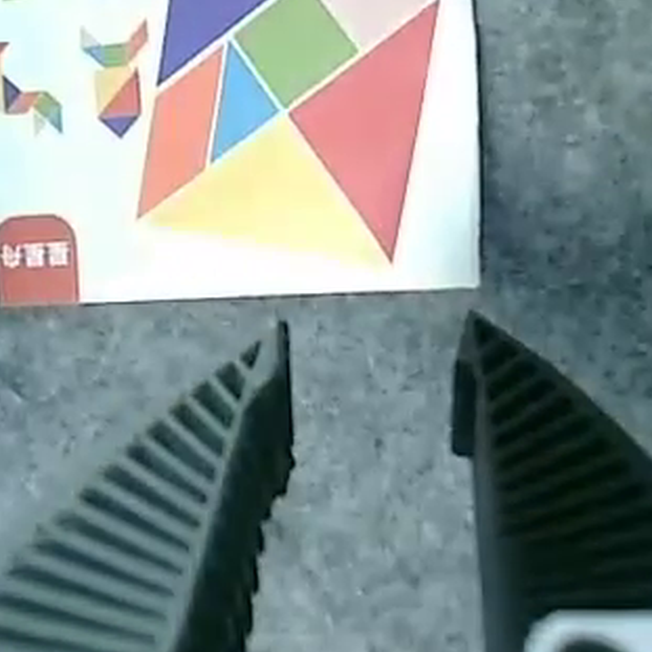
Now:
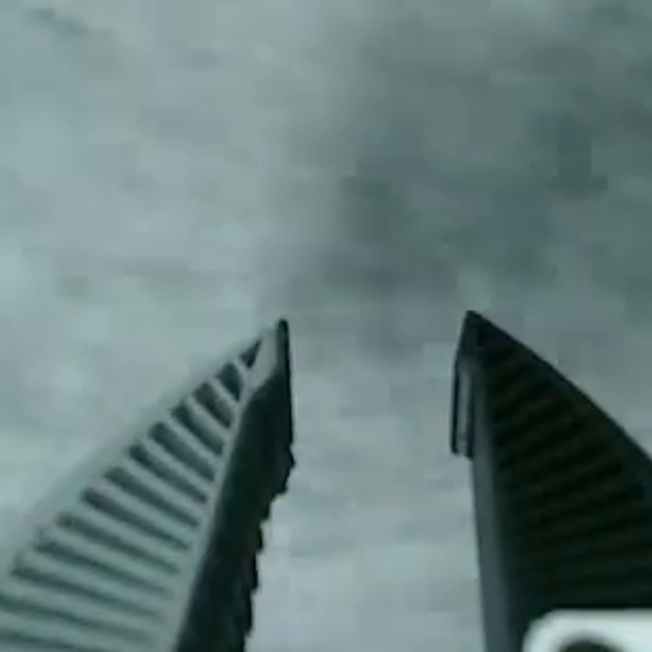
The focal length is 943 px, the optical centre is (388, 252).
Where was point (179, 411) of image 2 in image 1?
on the gripper
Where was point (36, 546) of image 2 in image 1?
on the gripper
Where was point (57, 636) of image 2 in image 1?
on the gripper
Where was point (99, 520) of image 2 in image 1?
on the gripper
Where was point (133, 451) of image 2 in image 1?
on the gripper
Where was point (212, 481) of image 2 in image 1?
on the gripper
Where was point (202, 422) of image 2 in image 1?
on the gripper
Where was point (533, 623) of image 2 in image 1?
on the gripper
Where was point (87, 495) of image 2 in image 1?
on the gripper
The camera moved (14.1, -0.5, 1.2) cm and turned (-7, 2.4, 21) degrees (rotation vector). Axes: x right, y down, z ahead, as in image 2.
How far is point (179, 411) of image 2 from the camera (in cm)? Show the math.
Same point in image 1: it moves with the camera, so can't triangulate
Estimated depth ~ 10.7 cm
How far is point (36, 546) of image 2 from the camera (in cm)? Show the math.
Same point in image 1: it moves with the camera, so can't triangulate
Estimated depth ~ 8.8 cm
